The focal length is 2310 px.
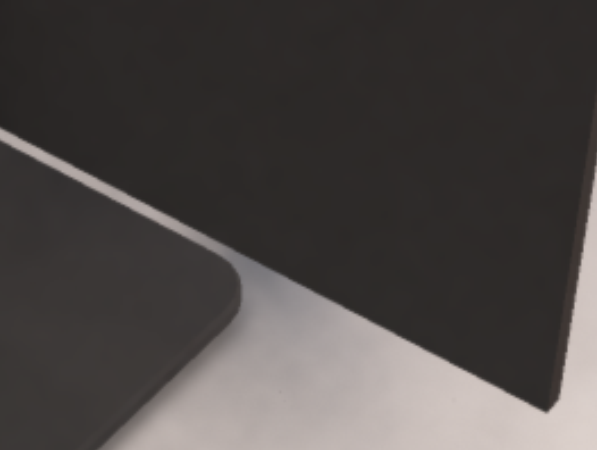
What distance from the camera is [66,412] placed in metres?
0.915

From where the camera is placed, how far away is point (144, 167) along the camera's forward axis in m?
0.830

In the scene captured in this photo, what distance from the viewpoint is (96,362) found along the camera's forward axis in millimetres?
936

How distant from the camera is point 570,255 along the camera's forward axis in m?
0.722

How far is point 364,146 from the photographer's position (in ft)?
2.467

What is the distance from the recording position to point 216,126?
79.2cm

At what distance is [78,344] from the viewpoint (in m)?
0.943
